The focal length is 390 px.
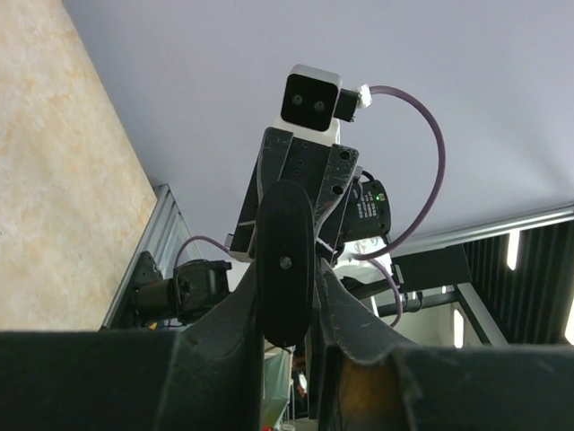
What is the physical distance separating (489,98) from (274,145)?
25.91 inches

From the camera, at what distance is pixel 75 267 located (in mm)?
485

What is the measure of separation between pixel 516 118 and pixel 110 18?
79.6 cm

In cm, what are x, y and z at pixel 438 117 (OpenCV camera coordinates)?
(30.7, -19.9, 78.0)

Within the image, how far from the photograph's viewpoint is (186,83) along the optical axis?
2.369 ft

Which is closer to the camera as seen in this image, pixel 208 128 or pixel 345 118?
pixel 345 118

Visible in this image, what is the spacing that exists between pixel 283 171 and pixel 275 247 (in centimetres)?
19.4

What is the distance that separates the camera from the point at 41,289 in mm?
421

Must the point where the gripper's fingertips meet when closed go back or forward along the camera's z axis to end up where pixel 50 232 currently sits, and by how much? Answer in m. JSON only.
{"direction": "forward", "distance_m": 0.306}

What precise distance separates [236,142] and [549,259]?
3.378 m

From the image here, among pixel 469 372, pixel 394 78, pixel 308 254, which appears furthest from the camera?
pixel 394 78

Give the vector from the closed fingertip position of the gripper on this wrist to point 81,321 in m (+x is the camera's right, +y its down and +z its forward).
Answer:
(-0.254, 0.110, 0.324)

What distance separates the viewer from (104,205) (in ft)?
1.912

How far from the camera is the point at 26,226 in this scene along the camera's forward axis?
419 millimetres

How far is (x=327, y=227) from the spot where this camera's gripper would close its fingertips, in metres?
0.134

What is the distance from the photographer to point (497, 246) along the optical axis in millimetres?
3935

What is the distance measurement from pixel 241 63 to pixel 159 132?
21.6 centimetres

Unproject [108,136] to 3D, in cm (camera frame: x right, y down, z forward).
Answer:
(-29.6, -13.0, 64.1)

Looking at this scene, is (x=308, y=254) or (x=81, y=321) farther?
(x=81, y=321)

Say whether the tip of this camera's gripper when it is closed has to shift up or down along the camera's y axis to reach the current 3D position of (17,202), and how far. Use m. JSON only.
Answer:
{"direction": "up", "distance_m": 0.033}

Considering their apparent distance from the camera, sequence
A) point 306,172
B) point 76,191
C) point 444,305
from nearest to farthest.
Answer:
point 306,172, point 76,191, point 444,305

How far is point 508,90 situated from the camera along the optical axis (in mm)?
753

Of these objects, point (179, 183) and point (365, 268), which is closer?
point (365, 268)

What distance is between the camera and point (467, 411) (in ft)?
0.109

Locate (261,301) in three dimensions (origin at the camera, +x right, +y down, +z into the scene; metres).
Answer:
(-0.007, 0.022, 0.099)

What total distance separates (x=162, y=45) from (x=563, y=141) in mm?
841

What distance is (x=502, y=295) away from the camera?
400.4 cm
